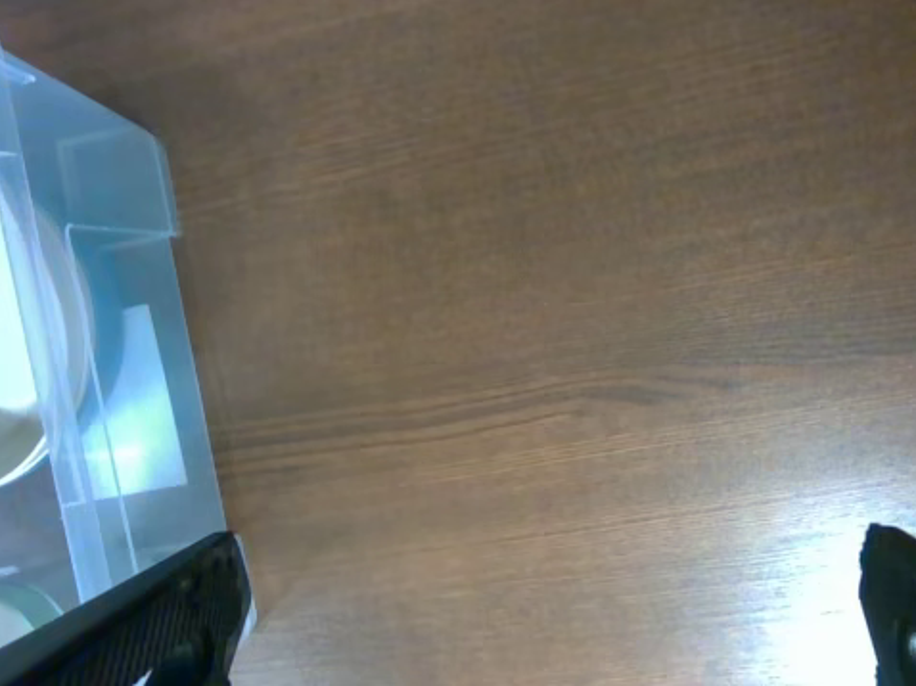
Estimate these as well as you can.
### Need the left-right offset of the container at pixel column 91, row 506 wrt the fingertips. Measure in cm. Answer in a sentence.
To line the gripper up with the container at pixel column 91, row 506, it needs to move 20.9 cm left.

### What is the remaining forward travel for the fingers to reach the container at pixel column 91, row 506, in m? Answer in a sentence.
The remaining forward travel before the fingers are even with the container at pixel column 91, row 506 is 0.155 m.

